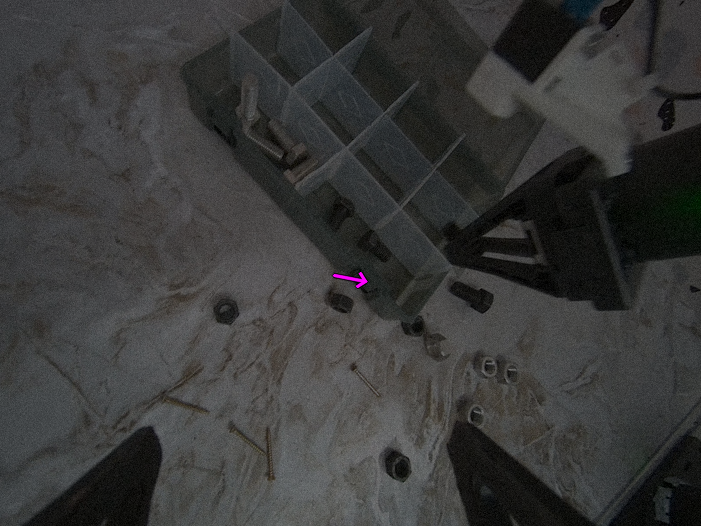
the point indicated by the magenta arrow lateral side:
right
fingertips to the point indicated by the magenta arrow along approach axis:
18.1 centimeters
